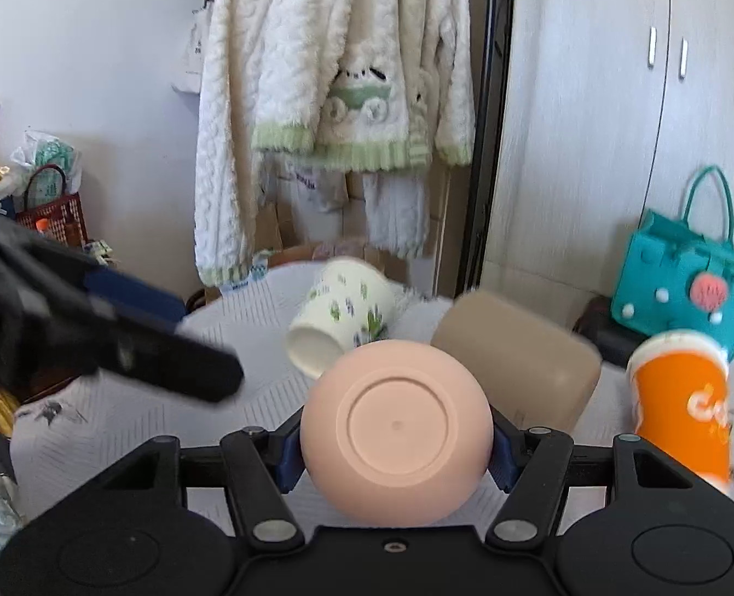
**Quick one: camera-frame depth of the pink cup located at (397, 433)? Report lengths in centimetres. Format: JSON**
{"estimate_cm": 10.0}

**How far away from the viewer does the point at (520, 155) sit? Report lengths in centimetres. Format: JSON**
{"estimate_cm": 83.1}

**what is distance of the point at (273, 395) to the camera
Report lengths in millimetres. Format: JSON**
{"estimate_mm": 280}

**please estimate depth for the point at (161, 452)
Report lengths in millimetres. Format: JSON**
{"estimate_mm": 77}

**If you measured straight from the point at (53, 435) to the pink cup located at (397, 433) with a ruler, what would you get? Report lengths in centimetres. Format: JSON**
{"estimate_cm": 26.9}

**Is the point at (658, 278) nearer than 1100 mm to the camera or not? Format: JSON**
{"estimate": true}

